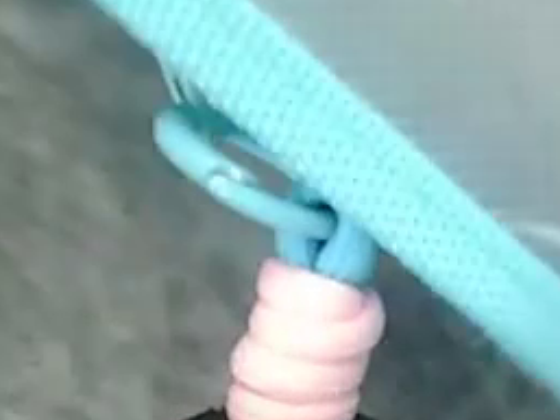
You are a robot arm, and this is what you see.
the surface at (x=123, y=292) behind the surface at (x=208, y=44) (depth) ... 1.7 inches
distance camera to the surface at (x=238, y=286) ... 5.1 inches
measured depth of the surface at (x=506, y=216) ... 4.9 inches
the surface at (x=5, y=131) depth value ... 4.9 inches
